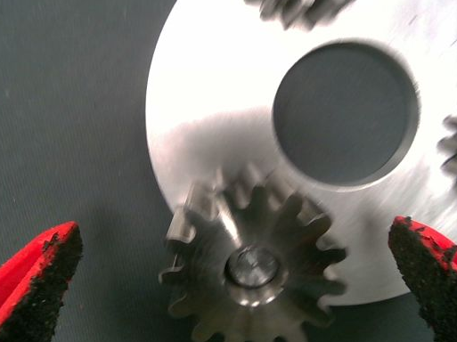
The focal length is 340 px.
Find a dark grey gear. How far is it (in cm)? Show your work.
Pixel: (282, 228)
Edge pixels: (168, 228), (318, 298)
Apparent size = √((318 − 168)² + (298 − 228)²) = 166 px
Actual size ≈ 4.5 cm
Distance from the camera = focal length × actual size / apparent size = 340 × 4.5 / 166 = 9.2 cm
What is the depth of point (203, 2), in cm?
11.5
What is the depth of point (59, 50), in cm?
12.3
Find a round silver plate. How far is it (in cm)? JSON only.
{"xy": [211, 112], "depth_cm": 11.8}
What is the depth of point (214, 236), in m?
0.090
